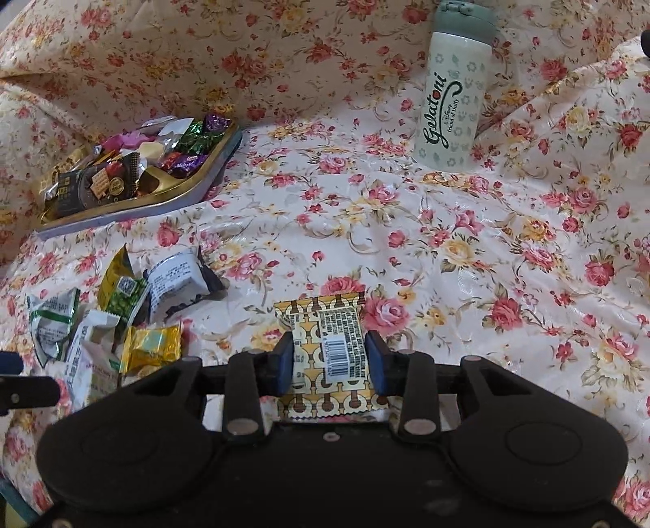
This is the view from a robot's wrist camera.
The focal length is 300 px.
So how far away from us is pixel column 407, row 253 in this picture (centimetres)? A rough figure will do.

21

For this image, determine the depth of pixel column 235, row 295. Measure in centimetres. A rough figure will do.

20

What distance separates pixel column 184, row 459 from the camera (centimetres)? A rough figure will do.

4

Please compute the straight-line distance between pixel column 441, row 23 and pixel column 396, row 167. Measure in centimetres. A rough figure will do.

16

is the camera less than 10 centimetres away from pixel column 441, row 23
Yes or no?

No.

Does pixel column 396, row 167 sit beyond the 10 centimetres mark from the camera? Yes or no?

Yes.

